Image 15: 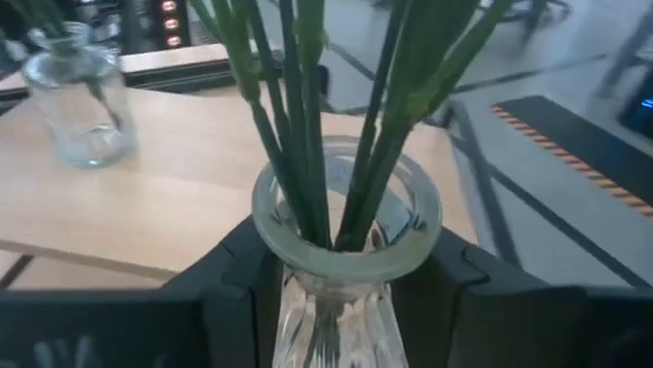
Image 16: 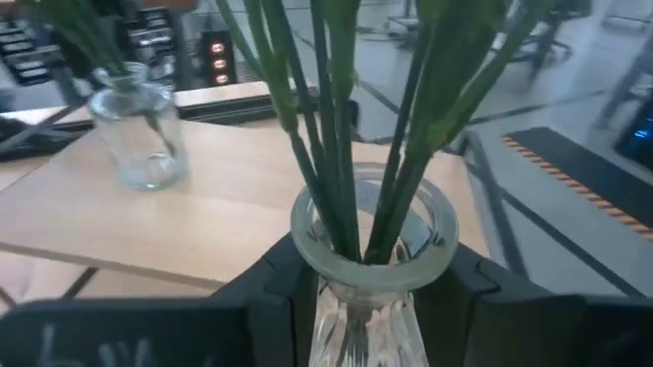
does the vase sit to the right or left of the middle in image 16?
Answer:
Left.
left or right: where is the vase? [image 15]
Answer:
Left.
